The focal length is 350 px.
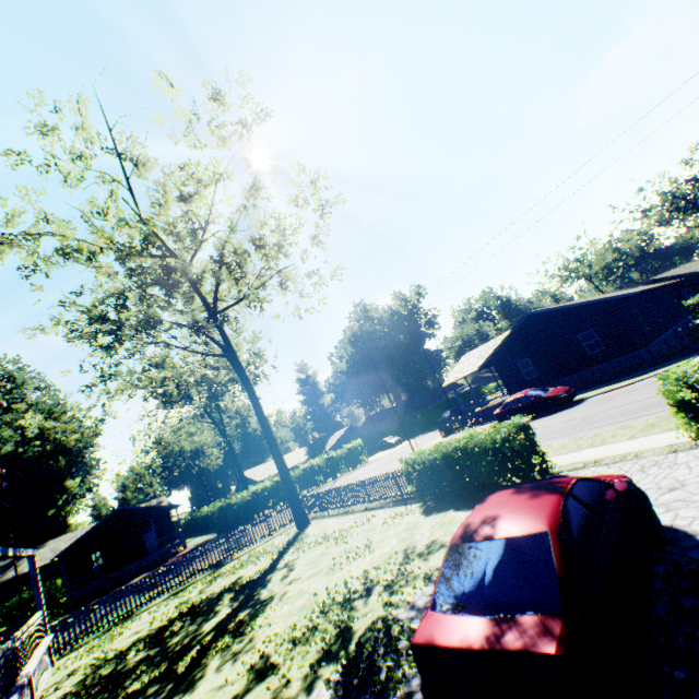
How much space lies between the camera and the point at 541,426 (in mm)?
18016

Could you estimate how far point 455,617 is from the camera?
11.5ft

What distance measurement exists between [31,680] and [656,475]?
17333 millimetres

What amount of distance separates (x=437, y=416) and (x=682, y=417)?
51.0 metres

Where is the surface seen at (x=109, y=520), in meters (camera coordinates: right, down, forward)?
(-24.18, 17.24, 35.25)

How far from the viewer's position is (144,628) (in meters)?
13.2

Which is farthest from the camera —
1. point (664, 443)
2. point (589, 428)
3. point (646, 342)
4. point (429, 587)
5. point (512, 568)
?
point (646, 342)

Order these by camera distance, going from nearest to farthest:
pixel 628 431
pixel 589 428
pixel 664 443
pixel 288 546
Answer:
pixel 664 443
pixel 628 431
pixel 589 428
pixel 288 546

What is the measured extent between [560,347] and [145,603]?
99.2ft

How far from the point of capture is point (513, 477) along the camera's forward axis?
1125 centimetres

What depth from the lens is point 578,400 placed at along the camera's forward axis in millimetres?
20562

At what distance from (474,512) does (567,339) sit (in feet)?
84.6

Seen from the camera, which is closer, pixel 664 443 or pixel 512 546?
pixel 512 546

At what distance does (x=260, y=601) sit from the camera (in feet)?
34.5

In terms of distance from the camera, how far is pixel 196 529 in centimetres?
5222

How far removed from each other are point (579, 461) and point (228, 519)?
33876mm

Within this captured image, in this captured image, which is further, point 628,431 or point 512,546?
point 628,431

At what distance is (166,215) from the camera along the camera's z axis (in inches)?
662

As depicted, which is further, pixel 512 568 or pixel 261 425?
pixel 261 425

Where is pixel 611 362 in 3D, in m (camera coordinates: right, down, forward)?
(18.13, 0.87, 24.22)

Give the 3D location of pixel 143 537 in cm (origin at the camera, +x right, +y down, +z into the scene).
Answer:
(-2356, 2156, 4000)

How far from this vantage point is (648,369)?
2009 cm

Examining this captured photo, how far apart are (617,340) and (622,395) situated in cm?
913
